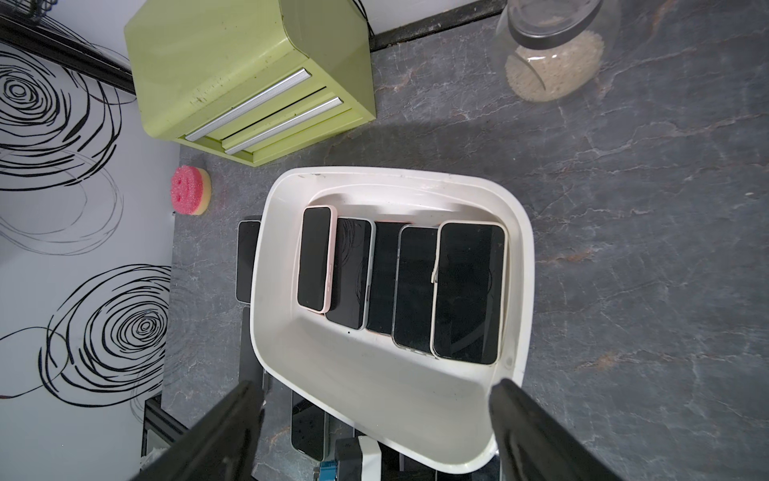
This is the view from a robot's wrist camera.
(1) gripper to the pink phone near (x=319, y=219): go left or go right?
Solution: left
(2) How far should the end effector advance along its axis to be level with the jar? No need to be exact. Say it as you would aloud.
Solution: eight inches
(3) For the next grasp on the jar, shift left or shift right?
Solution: right
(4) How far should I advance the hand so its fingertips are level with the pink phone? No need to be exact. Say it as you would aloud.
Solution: thirteen inches
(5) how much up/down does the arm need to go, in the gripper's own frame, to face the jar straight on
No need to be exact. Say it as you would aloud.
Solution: up: five inches
